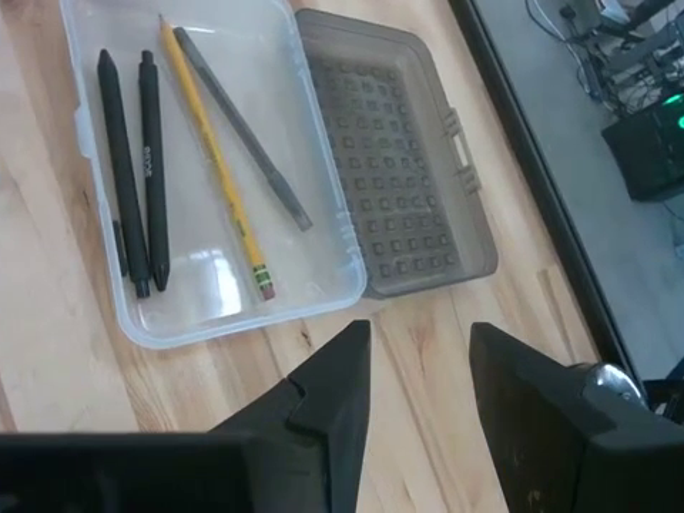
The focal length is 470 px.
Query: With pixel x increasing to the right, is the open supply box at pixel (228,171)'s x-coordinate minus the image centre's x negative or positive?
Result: negative
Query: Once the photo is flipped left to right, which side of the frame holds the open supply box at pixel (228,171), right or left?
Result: right
